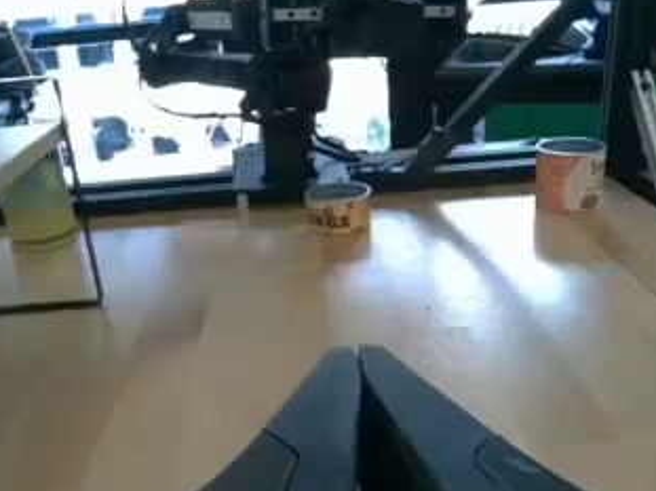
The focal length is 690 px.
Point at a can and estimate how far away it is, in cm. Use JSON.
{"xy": [570, 156], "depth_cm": 63.7}
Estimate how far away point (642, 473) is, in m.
0.332
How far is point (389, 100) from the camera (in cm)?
113.9
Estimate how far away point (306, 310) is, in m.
0.517
